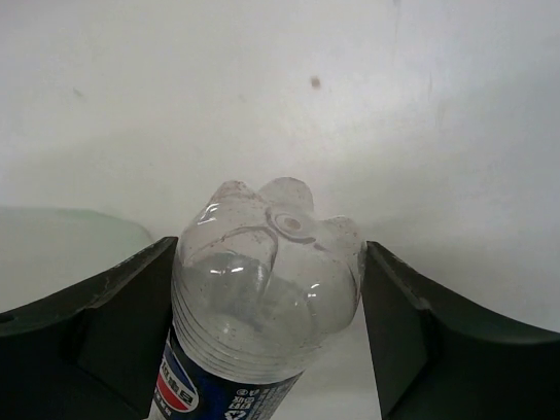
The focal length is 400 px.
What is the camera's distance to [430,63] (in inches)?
10.21

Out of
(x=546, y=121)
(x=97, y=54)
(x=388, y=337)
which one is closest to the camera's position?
(x=388, y=337)

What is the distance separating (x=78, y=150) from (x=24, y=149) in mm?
66

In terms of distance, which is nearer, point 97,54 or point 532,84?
point 532,84

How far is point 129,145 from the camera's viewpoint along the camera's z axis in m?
0.341

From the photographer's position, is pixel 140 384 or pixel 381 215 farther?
pixel 381 215

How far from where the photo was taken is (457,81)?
0.835 ft

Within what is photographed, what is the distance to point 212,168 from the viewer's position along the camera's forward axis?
0.316 m

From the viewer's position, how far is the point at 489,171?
25.1 centimetres

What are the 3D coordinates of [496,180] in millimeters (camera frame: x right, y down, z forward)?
(137, -19, 250)

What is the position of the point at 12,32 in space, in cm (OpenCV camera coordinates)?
(-25.0, -16.6, 37.7)

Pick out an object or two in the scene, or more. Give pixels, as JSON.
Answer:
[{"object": "blue label", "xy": [228, 399]}]

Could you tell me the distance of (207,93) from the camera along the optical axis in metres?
0.314

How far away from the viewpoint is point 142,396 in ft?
0.379

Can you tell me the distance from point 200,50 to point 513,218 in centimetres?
25.4

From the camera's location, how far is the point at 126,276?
10.7 centimetres

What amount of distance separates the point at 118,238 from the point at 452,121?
0.277 meters

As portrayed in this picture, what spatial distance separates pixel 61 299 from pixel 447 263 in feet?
0.769
